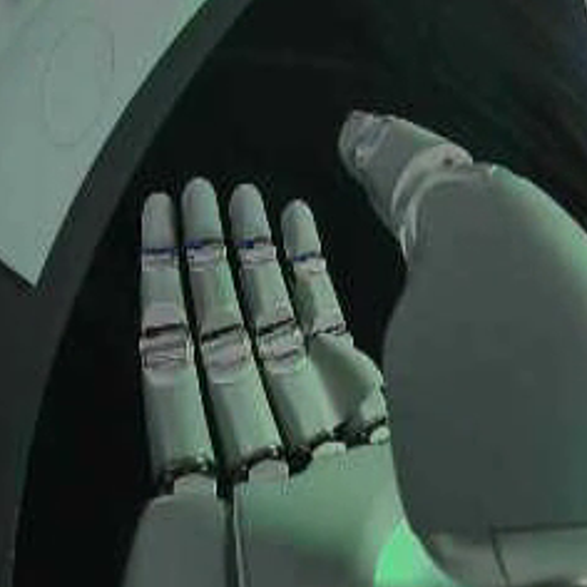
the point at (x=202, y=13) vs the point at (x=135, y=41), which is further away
The point at (x=202, y=13)
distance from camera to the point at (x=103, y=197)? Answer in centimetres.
26 cm
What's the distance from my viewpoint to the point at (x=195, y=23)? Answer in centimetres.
29 cm
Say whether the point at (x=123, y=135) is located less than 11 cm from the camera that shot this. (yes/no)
No
